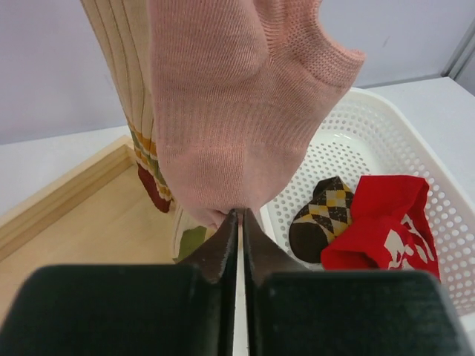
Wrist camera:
> Quick one: fingertip distance to the wooden tray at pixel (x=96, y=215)?
(A) 32.0 cm (B) 8.9 cm (C) 13.6 cm (D) 20.9 cm
(A)
> How much more forward travel do the fingers need to be level with the white basket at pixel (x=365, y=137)?
(A) 11.8 cm (B) 18.2 cm (C) 28.2 cm (D) 7.6 cm
(C)
> Left or right of the gripper: the white basket?
(A) right (B) left
(A)
> Under 4.1 cm from my fingertips to the pale pink knitted sock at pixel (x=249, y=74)?
(A) Yes (B) No
(B)
